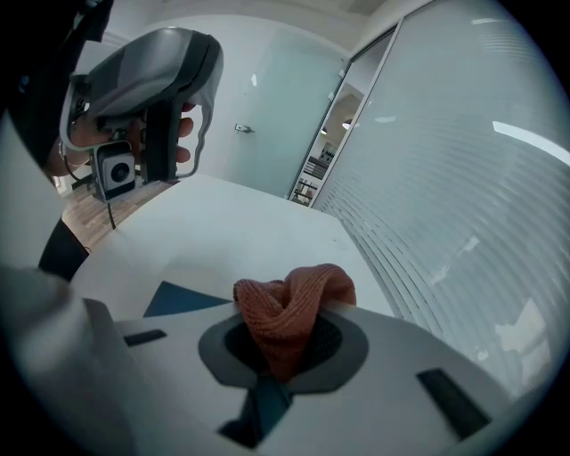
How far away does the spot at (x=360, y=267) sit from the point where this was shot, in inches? 13.1
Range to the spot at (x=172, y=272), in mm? 152
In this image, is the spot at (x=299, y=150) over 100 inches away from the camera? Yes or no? no
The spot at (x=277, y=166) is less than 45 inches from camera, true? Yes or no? no
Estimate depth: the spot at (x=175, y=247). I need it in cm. 18.4
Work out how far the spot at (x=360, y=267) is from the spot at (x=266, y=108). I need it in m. 1.737
